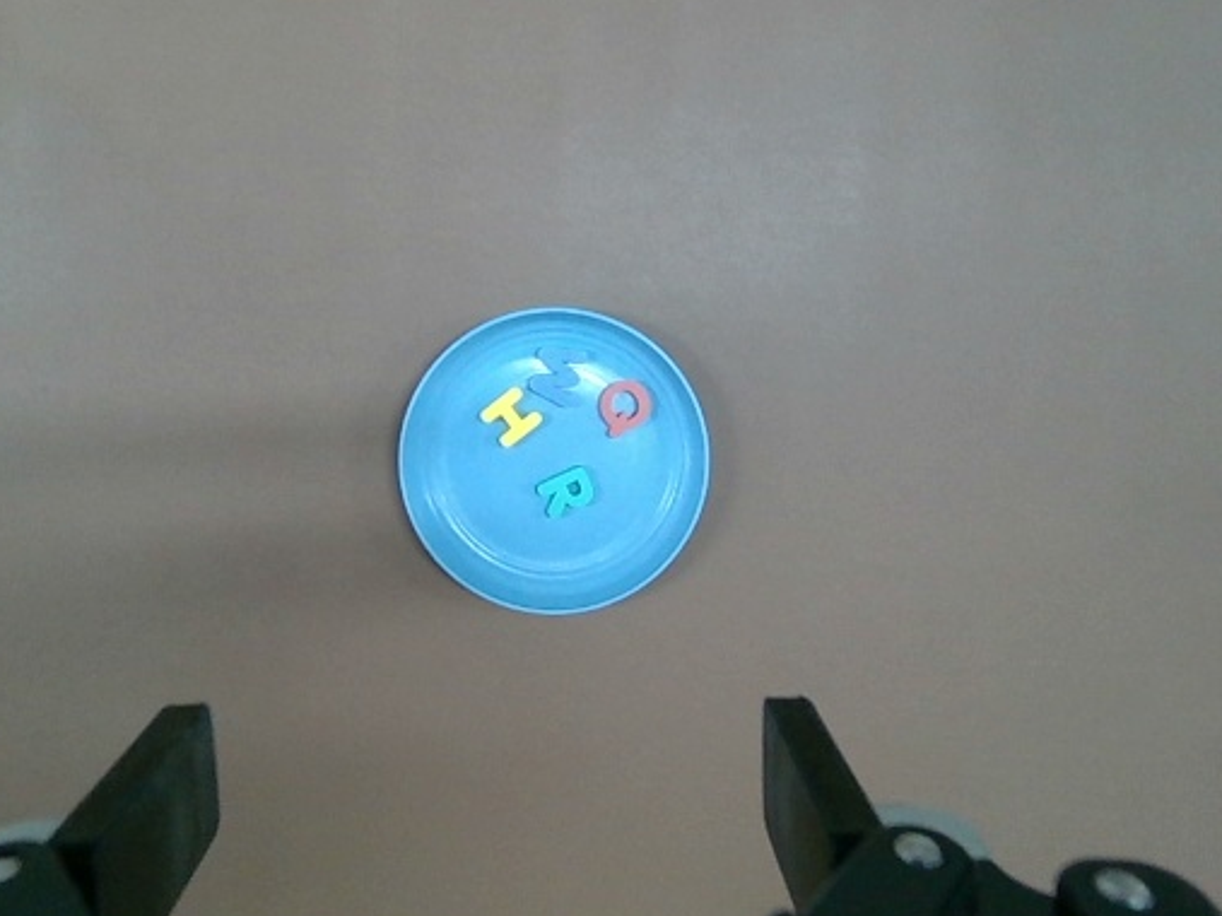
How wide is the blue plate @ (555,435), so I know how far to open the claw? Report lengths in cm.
19.7 centimetres.
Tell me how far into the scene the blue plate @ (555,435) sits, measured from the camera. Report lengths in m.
0.612 metres.
